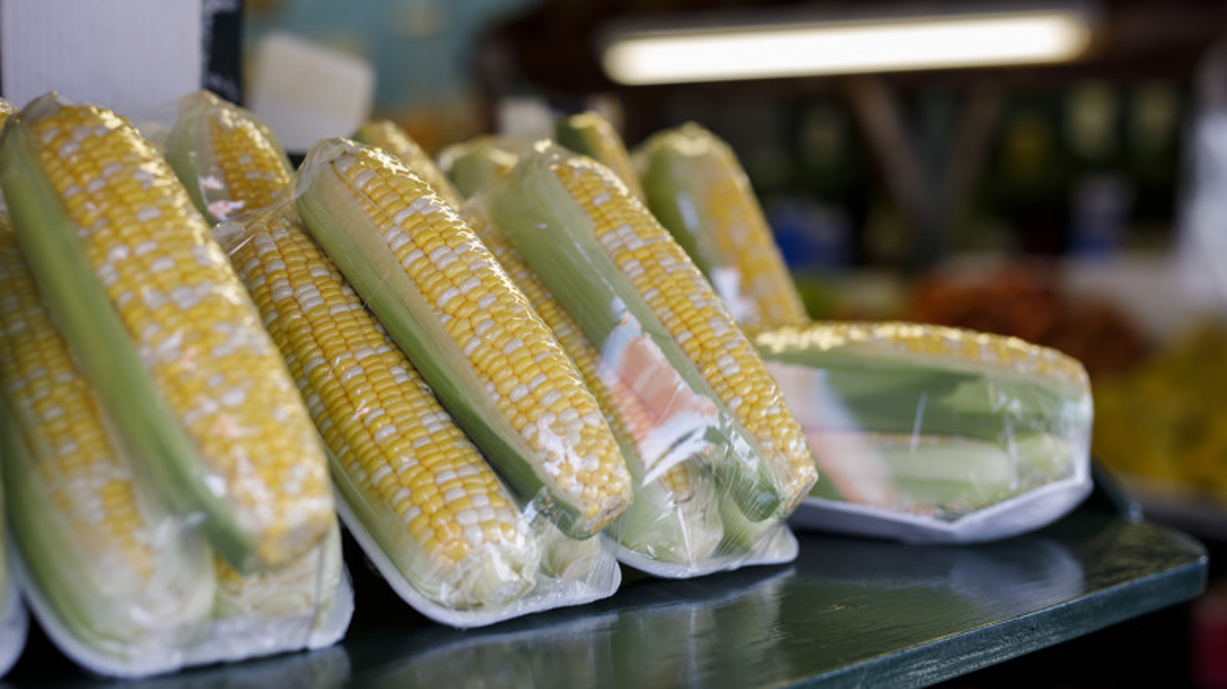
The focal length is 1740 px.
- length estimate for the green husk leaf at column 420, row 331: 6.5 inches
